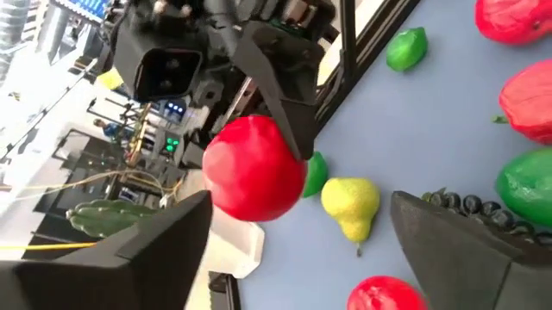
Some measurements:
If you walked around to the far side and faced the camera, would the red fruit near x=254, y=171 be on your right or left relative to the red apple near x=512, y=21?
Right
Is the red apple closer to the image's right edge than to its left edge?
Yes
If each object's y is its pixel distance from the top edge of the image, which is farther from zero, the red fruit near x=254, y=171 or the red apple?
The red fruit
